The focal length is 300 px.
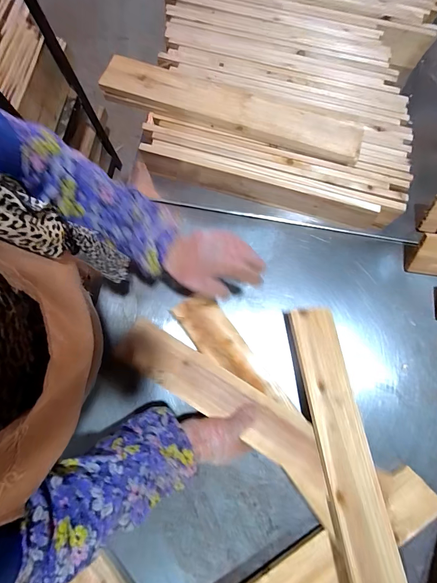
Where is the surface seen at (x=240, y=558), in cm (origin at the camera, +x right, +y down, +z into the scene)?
(3.5, 43.1, 50.4)

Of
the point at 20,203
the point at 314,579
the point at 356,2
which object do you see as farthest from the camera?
the point at 356,2

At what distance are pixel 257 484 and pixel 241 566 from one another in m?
0.120

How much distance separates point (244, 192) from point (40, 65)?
0.820m

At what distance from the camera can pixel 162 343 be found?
1.687 ft

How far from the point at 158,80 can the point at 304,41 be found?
0.324 m

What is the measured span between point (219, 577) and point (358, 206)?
664 millimetres

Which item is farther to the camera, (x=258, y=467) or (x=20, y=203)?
(x=258, y=467)

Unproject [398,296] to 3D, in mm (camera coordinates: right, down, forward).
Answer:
(347, 8, 584)

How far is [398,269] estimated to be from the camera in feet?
1.932

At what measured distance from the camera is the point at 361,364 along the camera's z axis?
0.563 m

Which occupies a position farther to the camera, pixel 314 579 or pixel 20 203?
pixel 314 579

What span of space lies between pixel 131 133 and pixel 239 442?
4.796 ft

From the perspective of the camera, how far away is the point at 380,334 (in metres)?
0.573

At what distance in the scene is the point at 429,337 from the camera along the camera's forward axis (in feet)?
1.853

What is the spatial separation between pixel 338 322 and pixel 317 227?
195 millimetres

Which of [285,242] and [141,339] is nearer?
[141,339]

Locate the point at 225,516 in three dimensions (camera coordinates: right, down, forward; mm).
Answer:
(11, 375, 519)

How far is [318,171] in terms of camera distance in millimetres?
550

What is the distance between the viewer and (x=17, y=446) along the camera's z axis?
21.6 cm

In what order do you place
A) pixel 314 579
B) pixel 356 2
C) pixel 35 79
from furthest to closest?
1. pixel 35 79
2. pixel 356 2
3. pixel 314 579

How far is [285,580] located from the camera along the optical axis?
482 millimetres

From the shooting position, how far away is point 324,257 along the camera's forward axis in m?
0.606
